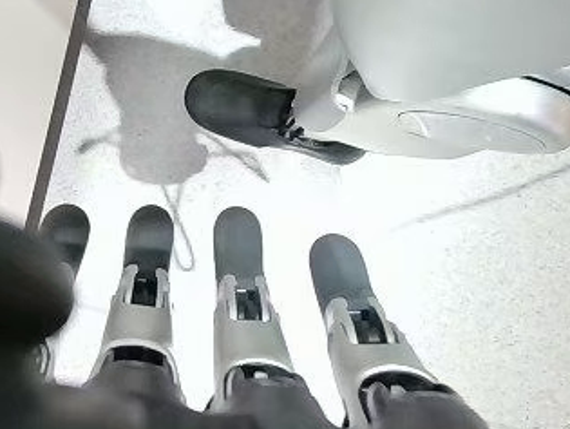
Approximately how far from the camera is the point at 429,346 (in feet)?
1.84

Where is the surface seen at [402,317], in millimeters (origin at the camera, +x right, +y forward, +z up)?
(105, 557, -98)

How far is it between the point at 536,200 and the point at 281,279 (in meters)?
0.24

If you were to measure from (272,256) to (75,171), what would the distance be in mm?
215

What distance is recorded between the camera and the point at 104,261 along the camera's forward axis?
52.0 cm

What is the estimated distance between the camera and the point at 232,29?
1.789ft

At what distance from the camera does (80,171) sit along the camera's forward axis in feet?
1.69

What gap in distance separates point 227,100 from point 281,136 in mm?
61

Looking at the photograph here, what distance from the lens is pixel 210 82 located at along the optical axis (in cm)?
52.0

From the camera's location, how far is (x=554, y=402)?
1.915 feet

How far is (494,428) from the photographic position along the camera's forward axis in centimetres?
57.3

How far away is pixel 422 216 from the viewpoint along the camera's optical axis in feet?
1.85

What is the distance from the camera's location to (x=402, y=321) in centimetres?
55.8

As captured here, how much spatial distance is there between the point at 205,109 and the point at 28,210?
19.4cm

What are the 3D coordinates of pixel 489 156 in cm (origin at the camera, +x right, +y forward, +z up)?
(18.2, 57.4, 5.4)

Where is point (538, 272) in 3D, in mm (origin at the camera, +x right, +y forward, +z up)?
(225, 580, -54)

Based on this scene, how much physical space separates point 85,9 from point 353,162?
30.0 centimetres
